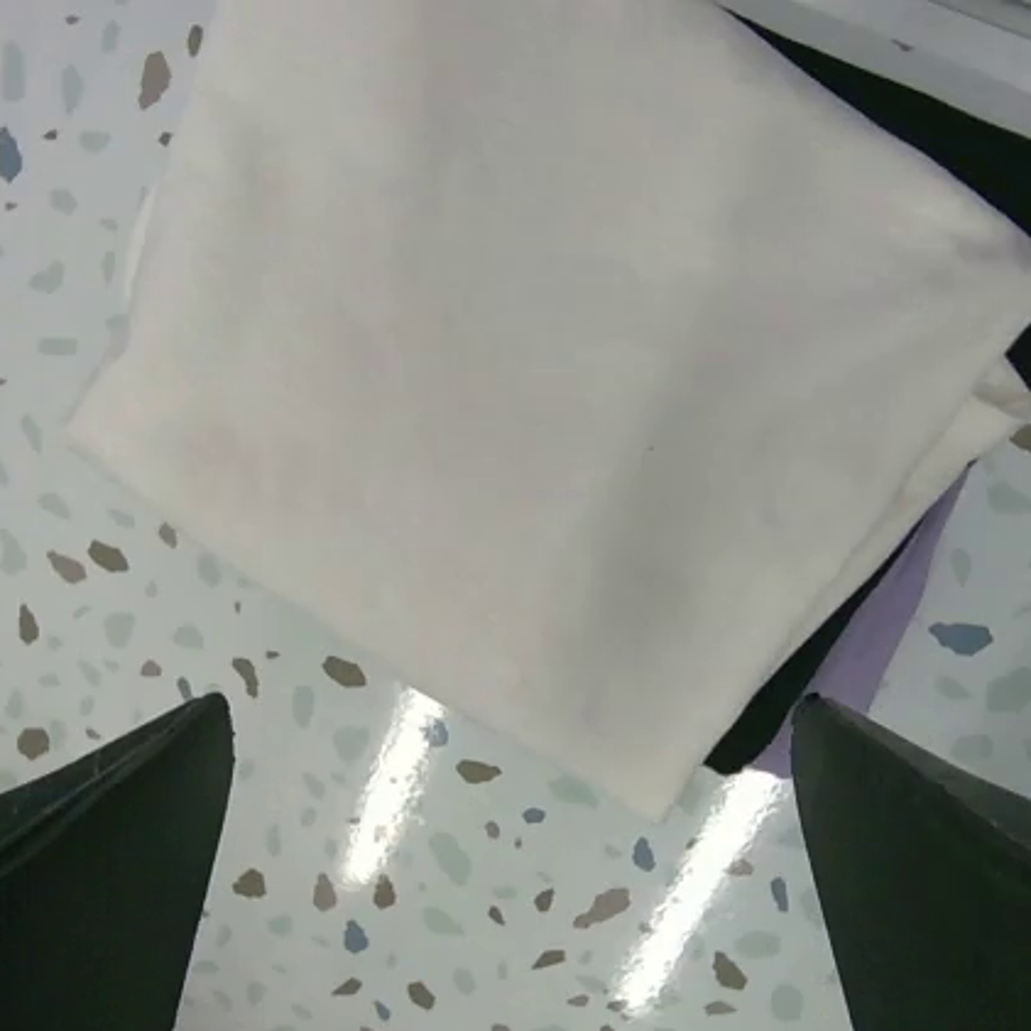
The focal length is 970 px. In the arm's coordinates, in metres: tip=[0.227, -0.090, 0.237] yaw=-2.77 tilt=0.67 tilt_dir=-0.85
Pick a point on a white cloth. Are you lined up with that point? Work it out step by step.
White cloth: pixel (559, 348)
Spot straight below the gripper: (653, 529)
Offset right in the image ≈ -0.031 m
Offset up in the image ≈ 0.056 m
Image right, in the arm's axes = (cos(yaw), sin(yaw)) = (cos(-2.77), sin(-2.77)) = (-0.932, -0.363)
Image up, in the arm's axes = (-sin(yaw), cos(yaw)) = (0.363, -0.932)
Move = offset right × image right + offset up × image up = -0.031 × (-0.932, -0.363) + 0.056 × (0.363, -0.932) = (0.049, -0.041) m
New position = tip + move = (0.227, -0.090) + (0.049, -0.041) = (0.276, -0.131) m
Length of the move = √(0.049² + (-0.041)²) = 0.064 m
Lined up (within 0.02 m)? 0.064 ≥ 0.02, so no
